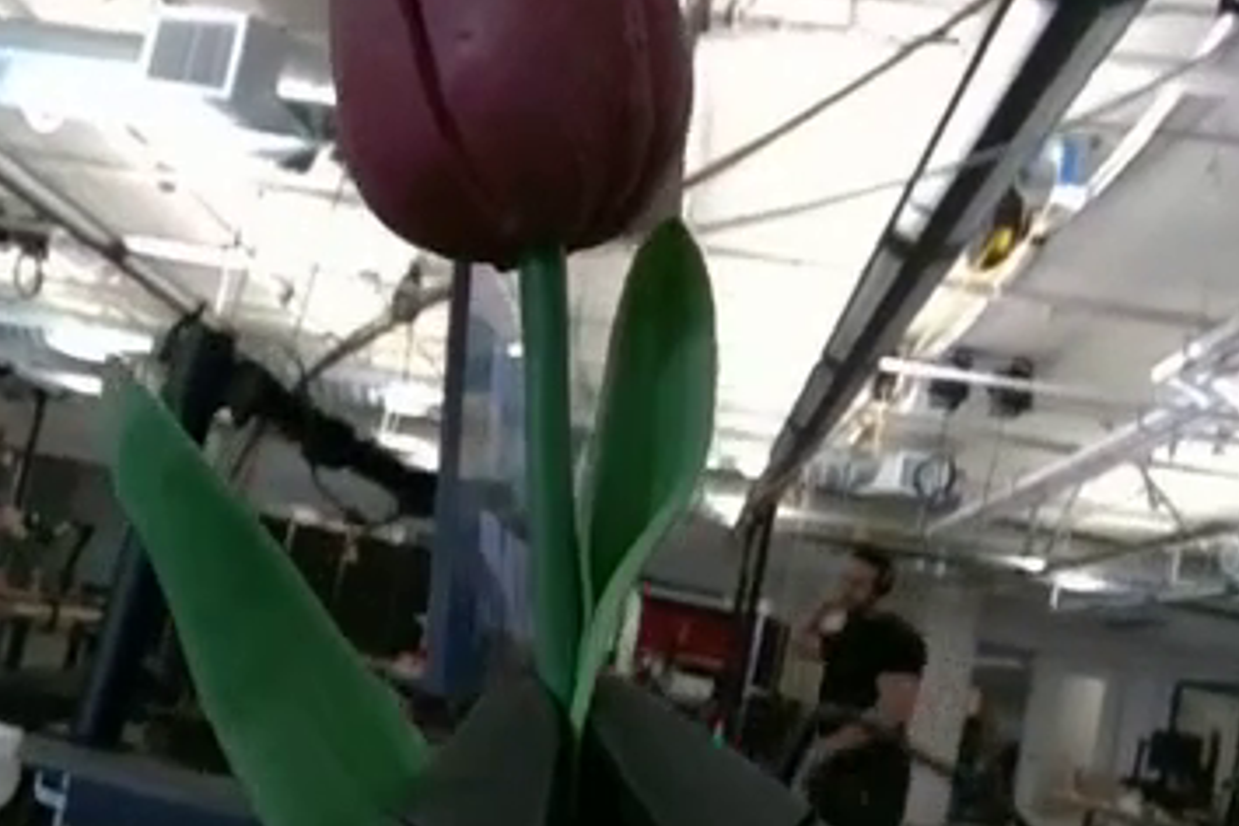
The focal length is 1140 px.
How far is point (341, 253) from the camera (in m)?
5.00
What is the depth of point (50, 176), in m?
4.73
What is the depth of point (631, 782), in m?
0.08
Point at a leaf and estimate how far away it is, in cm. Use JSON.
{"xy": [320, 736], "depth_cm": 10.0}
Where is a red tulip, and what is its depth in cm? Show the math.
Position in the image: (512, 75)
Opposite edges: (334, 73), (691, 73)
Size in pixels = 691 - 334 = 357 px
Actual size ≈ 3.2 cm
Distance = focal length * actual size / size in pixels = 1140 * 3.2 / 357 = 10.2 cm
